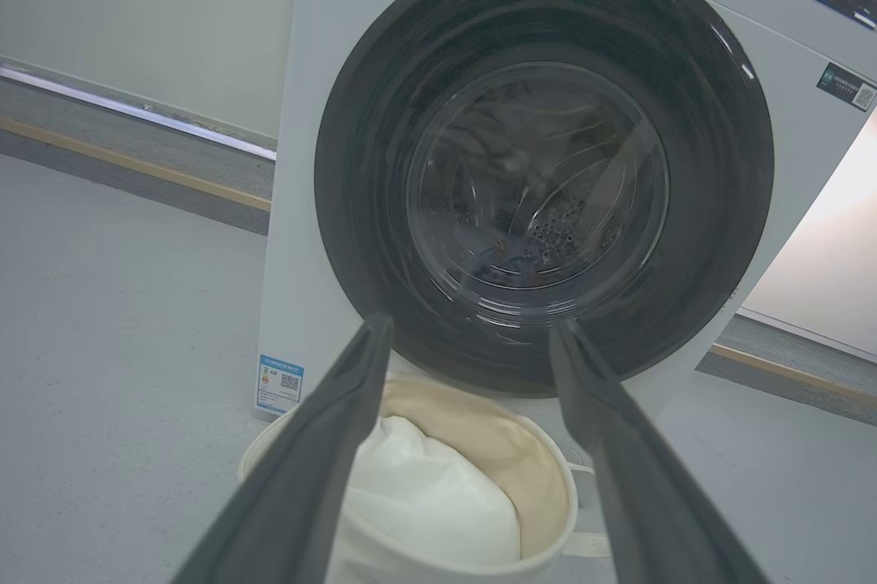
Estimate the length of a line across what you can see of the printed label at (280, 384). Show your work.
Actual size ≈ 7.1 cm
Edges: (258, 382), (301, 387)
Size in the image = √((301 - 258)² + (387 - 382)²) = 43 px
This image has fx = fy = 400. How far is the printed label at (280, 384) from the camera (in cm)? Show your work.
Depth = focal length · actual size / size in the image = 400 · 7.1 / 43 = 66.0 cm
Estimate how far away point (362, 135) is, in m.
0.417
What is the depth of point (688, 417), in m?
1.052
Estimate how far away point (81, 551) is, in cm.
44.7
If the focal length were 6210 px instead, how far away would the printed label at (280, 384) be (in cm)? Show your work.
Depth = focal length · actual size / size in the image = 6210 · 7.1 / 43 = 1025.4 cm
